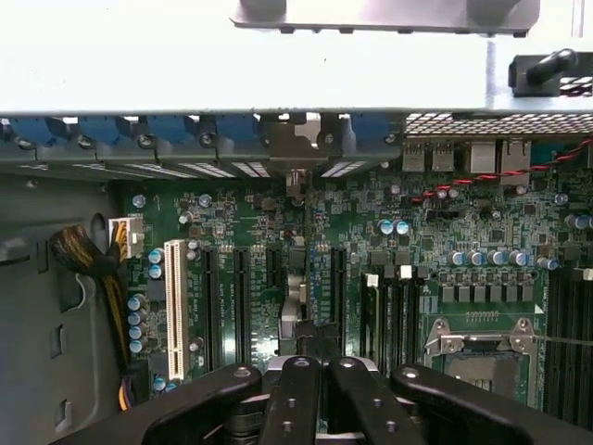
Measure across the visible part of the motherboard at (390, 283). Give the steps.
Actual size ≈ 27.4 cm
Edges: (129, 275), (549, 288)
Apparent size = √((549 − 129)² + (288 − 275)²) = 420 px
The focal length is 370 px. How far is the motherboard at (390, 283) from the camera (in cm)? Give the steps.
Depth = focal length × actual size ÷ apparent size = 370 × 27.4 ÷ 420 = 24.1 cm
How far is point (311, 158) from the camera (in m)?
0.122
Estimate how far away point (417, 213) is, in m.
0.233
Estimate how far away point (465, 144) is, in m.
0.209
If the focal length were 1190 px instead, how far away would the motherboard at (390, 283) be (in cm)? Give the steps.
Depth = focal length × actual size ÷ apparent size = 1190 × 27.4 ÷ 420 = 77.6 cm
